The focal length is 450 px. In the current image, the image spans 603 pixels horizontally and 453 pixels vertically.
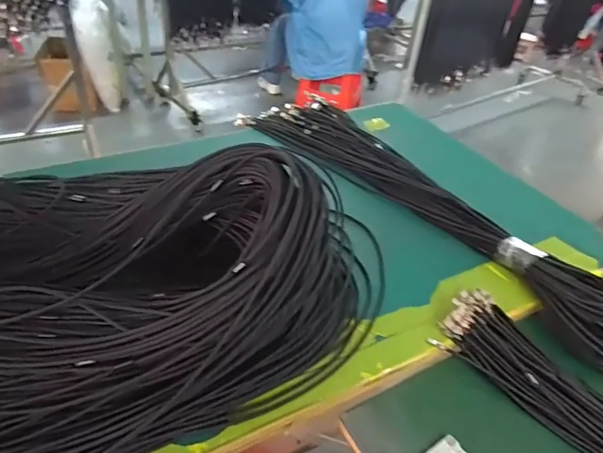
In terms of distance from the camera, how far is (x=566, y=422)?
0.486 m

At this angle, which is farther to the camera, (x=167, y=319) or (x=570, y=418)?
(x=570, y=418)

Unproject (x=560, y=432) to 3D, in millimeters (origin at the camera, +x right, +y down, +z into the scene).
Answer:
(267, 213, 483)

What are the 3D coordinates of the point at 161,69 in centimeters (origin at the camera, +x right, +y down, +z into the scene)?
(-78.6, -88.1, 248.6)

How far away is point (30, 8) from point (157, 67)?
1.110m

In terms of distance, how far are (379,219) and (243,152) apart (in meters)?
0.337

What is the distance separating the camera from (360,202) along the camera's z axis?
77.3 cm

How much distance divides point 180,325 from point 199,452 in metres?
0.123

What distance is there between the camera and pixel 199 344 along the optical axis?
1.344 ft

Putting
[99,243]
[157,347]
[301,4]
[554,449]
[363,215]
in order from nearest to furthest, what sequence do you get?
[157,347] < [554,449] < [99,243] < [363,215] < [301,4]

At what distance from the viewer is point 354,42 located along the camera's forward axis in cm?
233.4

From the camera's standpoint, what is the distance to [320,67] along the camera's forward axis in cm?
240.1

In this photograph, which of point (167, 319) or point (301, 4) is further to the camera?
point (301, 4)

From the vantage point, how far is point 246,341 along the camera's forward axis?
433 millimetres

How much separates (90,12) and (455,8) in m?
1.680

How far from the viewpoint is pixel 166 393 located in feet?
1.348

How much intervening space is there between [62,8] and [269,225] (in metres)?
1.527

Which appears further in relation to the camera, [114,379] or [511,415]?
[511,415]

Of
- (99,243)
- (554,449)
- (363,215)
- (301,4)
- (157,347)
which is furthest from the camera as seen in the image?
(301,4)

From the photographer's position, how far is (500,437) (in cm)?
49.3

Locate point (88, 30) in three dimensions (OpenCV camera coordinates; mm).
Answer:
(-989, -908, 2035)

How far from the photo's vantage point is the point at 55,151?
2.236 m

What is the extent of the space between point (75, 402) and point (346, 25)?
220.6 cm
